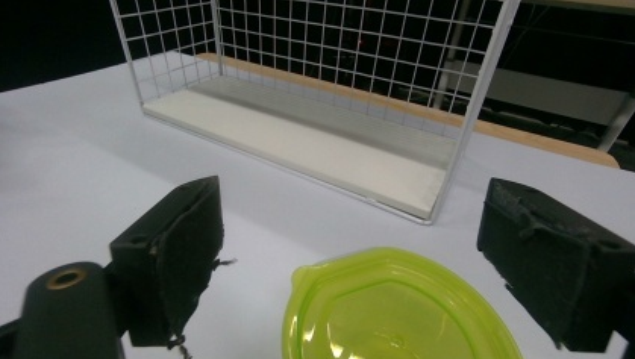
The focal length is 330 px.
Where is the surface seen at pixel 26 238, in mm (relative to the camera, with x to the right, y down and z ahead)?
(-232, 47, 261)

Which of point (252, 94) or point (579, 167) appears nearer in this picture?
point (579, 167)

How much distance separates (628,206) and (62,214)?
545mm

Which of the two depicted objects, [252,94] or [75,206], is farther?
[252,94]

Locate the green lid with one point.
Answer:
(399, 312)

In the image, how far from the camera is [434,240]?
0.285 metres

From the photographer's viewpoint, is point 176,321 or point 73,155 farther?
point 73,155

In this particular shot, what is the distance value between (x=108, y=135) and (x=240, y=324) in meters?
0.312

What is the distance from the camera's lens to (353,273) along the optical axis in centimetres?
17.4

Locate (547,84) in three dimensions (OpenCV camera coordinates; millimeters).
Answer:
(958, -397, 1359)

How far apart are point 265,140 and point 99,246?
0.639 feet

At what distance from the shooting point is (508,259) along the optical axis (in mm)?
83

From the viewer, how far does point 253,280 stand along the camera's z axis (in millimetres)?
242

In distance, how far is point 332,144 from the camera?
0.382m

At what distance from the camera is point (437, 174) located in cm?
34.2

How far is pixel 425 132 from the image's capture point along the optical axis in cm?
41.8

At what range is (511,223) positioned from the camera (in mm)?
81

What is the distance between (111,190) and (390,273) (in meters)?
0.279
